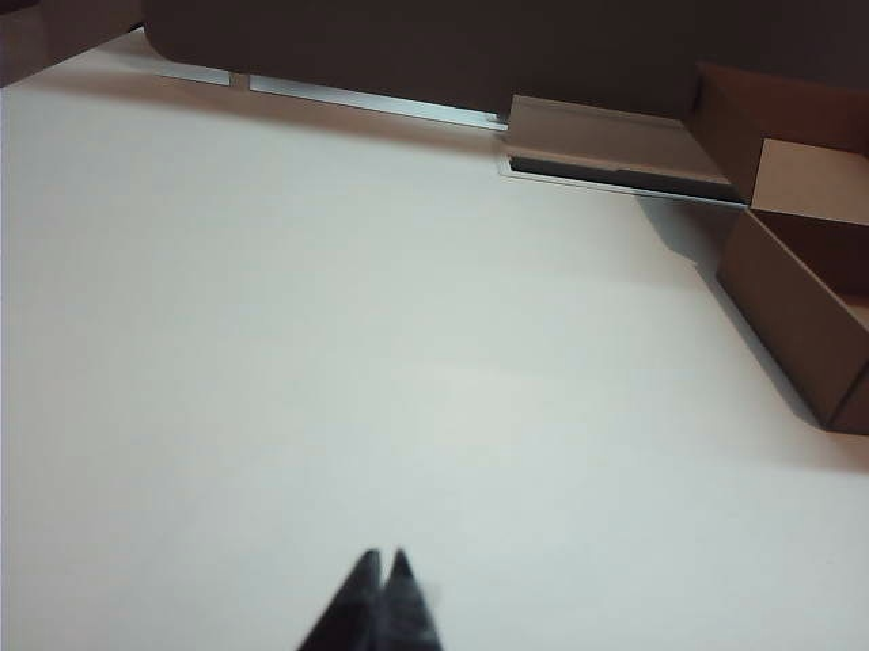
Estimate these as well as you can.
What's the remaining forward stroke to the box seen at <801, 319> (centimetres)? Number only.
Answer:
29.0
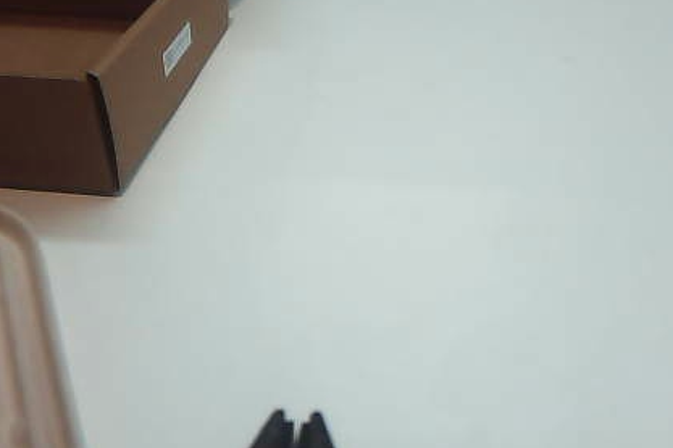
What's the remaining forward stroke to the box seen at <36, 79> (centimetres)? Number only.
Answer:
21.3
